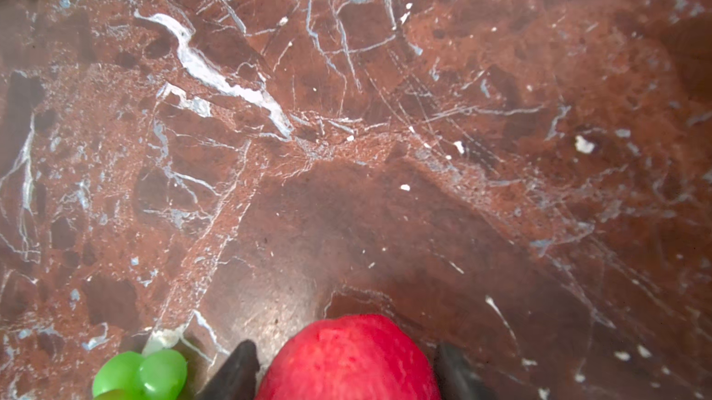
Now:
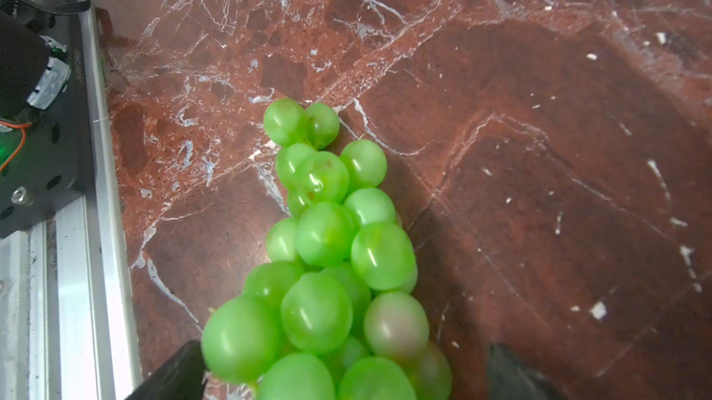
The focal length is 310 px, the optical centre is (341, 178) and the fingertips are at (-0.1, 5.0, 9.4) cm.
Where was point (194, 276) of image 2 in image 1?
out of view
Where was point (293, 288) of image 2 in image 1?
out of view
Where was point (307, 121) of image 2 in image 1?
[138, 397]
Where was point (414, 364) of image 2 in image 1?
out of view
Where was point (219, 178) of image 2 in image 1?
out of view
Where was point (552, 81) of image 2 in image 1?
[378, 228]
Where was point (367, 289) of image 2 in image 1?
out of view
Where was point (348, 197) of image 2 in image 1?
out of view
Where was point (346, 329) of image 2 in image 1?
out of view
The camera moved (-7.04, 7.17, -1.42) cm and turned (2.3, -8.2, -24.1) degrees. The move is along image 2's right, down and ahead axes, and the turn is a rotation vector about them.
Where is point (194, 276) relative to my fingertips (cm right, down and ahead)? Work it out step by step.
Same point in image 1: out of view, so can't triangulate
Depth by eye ≈ 15.1 cm
Right of the camera ≈ -7.2 cm
Down from the camera ≈ 4.5 cm
Offset = (right, down, depth) - fingertips = (-7.2, 4.5, 15.1) - (-0.1, 5.0, 9.4) = (-7.1, -0.5, 5.7) cm
Is that point where the fingertips would close? no
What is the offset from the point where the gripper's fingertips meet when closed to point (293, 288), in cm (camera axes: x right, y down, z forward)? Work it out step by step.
Same point in image 1: out of view, so can't triangulate
Depth by eye ≈ 7.8 cm
Right of the camera ≈ -1.2 cm
Down from the camera ≈ 2.6 cm
Offset = (right, down, depth) - fingertips = (-1.2, 2.6, 7.8) - (-0.1, 5.0, 9.4) = (-1.1, -2.4, -1.6) cm
Is that point where the fingertips would close? no
